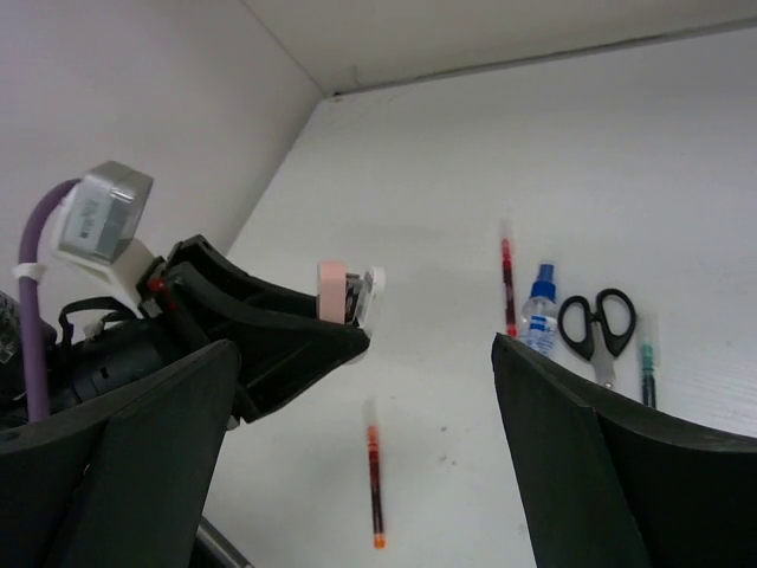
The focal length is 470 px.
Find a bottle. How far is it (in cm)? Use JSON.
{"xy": [539, 310], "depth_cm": 41.8}
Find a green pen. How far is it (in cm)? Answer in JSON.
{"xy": [647, 340], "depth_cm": 37.9}
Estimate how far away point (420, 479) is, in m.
0.429
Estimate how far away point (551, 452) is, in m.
0.100
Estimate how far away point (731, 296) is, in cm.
36.2
